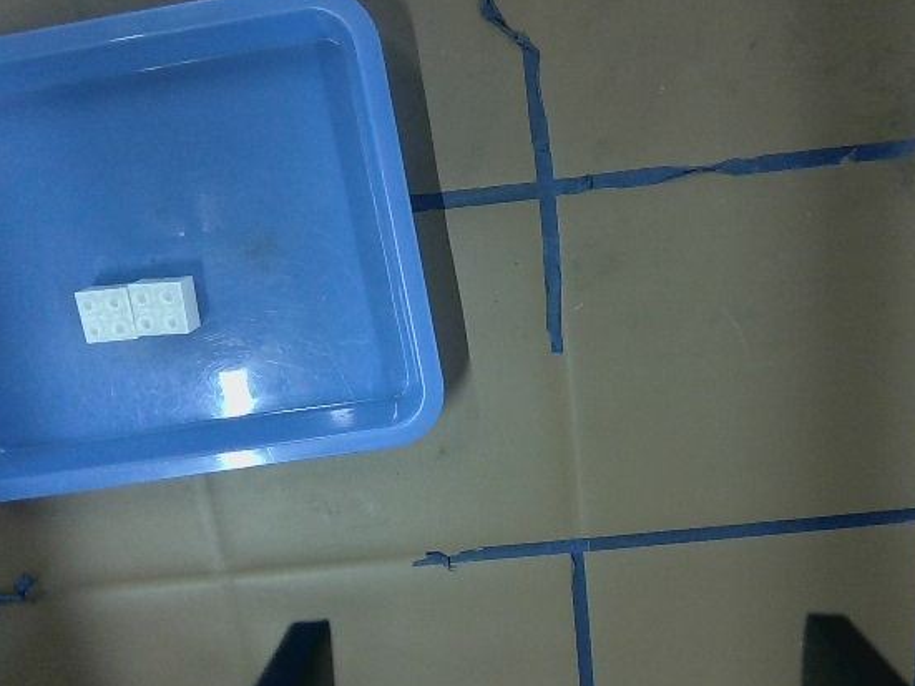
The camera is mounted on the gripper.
Say the depth of the block near (161, 301). Measure in mm. Digits only.
462
My hand camera: how far up or down to the shallow blue plastic tray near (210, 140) from my aim (mm)? Digits only. Count down as positive.
-151
How far ahead of your fingertips is the shallow blue plastic tray, counting only the way the gripper faces (mm)? Digits only.
312
